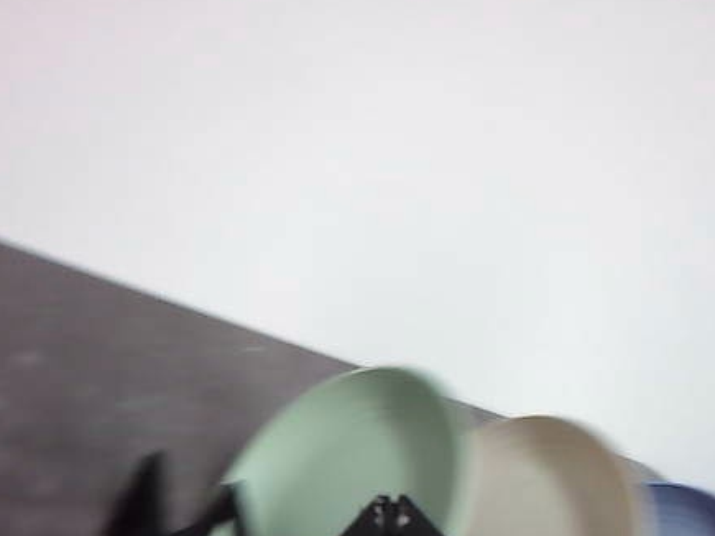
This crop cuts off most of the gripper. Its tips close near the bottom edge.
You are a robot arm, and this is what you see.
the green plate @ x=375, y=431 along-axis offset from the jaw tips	31cm.
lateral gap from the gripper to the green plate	1cm left.
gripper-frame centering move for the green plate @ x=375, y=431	1cm left / 13cm down.
